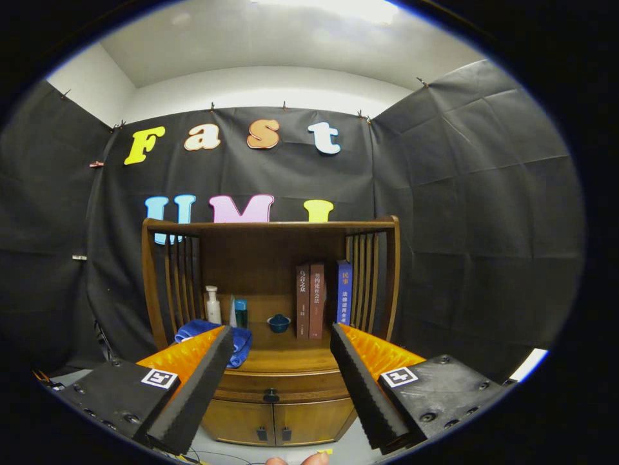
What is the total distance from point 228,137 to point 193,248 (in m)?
0.819

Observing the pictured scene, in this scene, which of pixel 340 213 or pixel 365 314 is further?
pixel 340 213

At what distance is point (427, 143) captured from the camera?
0.891 m

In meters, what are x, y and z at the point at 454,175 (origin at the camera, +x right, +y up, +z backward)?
(0.669, 0.300, -0.762)

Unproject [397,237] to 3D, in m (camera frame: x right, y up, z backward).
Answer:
(0.193, -0.010, -0.434)

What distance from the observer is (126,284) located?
0.845 meters

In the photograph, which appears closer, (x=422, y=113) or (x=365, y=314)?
(x=365, y=314)

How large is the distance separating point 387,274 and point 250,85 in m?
1.732

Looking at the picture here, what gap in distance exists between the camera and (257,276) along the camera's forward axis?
705 millimetres

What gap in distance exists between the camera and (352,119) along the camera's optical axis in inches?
51.09

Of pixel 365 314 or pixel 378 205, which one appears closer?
pixel 365 314

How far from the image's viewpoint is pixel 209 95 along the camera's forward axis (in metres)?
1.126

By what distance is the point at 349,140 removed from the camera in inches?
48.56

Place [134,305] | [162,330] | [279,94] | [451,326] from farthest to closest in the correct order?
[279,94], [134,305], [451,326], [162,330]

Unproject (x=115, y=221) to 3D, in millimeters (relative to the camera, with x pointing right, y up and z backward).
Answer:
(-1103, 89, -828)

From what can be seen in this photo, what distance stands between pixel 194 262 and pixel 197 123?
3.451ft

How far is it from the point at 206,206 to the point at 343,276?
80.9 cm

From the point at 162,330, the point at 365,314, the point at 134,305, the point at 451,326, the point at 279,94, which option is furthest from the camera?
the point at 279,94

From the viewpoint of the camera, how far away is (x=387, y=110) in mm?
1159

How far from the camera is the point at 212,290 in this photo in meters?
0.559

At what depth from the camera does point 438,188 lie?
856mm

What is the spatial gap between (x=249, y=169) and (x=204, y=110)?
0.670 metres

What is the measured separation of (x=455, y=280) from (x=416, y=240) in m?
0.313
